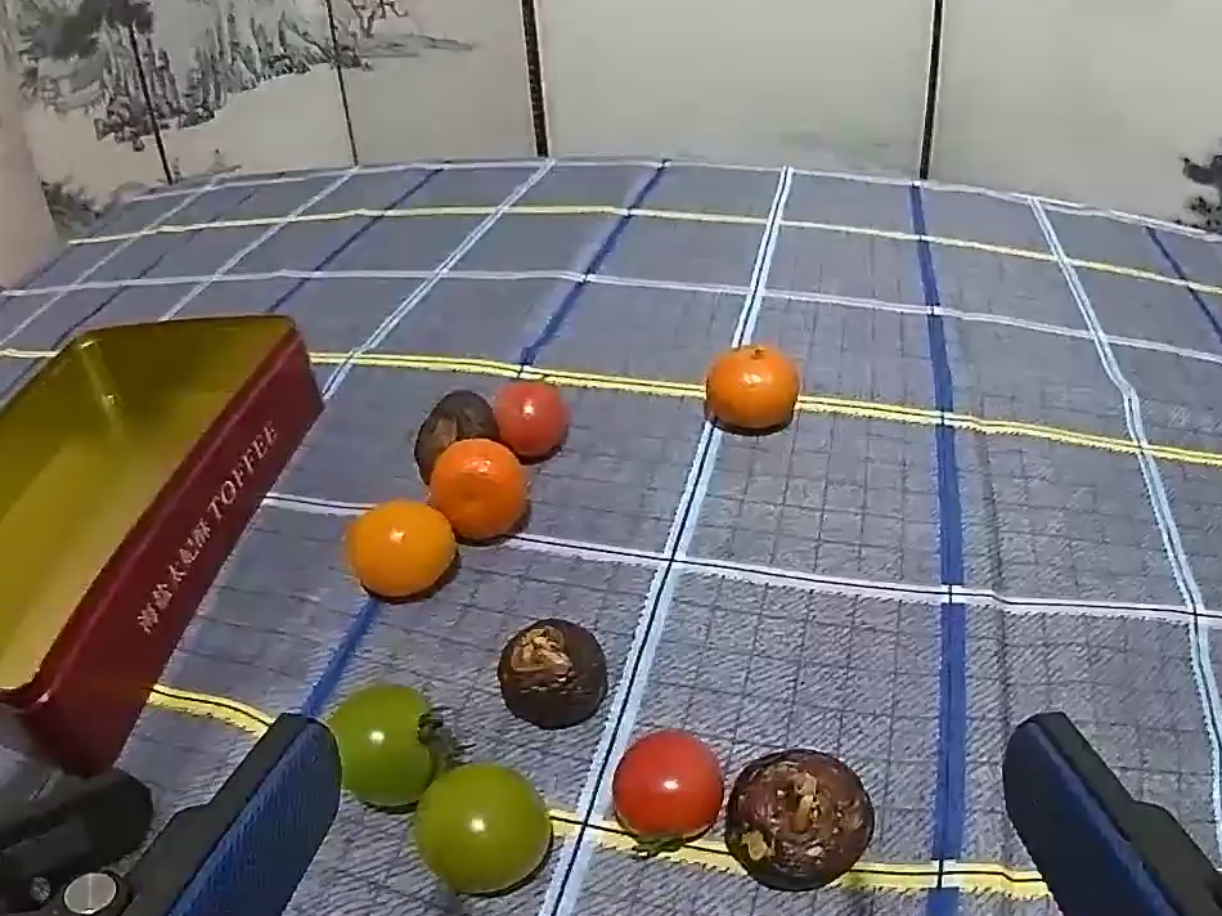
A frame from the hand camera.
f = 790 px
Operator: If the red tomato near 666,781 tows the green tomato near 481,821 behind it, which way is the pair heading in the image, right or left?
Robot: Right.
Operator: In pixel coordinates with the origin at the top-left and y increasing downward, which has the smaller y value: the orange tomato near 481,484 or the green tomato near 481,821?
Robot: The orange tomato.
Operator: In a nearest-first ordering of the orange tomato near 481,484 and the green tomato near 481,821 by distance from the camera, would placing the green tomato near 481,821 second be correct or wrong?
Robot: Wrong.
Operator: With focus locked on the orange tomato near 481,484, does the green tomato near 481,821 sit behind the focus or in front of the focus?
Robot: In front of the focus.
